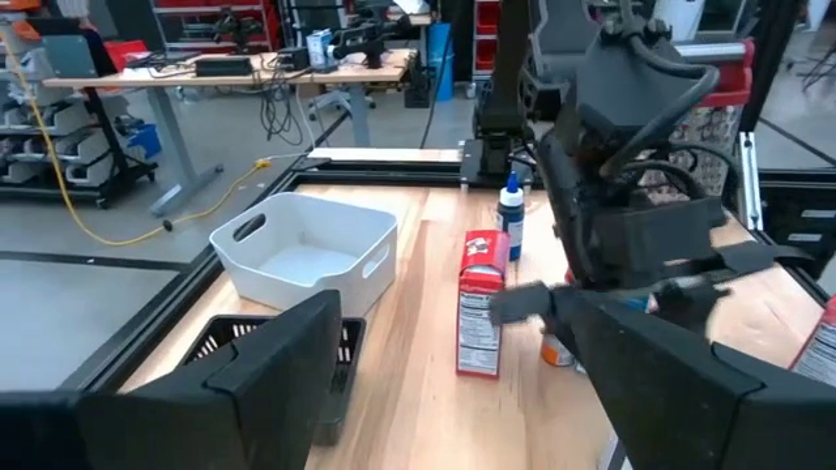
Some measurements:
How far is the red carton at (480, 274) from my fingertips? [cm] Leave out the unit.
23.6
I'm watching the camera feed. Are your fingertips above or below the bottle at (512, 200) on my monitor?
below
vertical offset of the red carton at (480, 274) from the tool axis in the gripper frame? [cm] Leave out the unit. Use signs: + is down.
8.9
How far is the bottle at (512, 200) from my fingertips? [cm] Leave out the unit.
42.6
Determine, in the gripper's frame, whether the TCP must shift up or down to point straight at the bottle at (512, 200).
down
